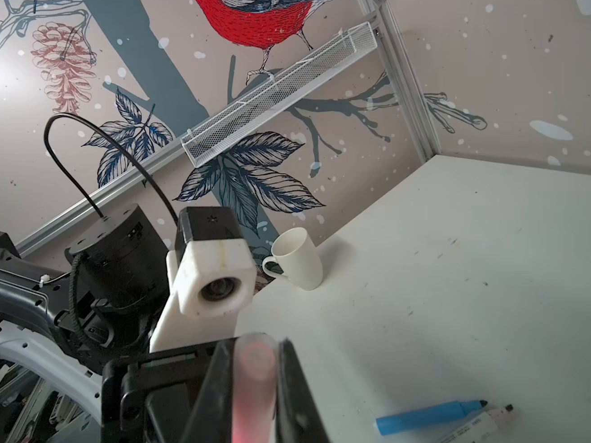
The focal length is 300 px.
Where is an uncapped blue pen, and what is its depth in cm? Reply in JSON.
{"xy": [426, 416], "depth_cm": 33.8}
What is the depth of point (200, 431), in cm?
6.2
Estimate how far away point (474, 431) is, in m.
0.305
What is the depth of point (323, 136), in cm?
75.7
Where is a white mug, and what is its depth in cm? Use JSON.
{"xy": [298, 261], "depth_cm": 58.4}
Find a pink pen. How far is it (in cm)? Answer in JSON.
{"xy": [242, 426], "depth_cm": 7.9}
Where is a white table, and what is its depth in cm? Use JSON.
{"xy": [500, 269], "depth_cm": 44.0}
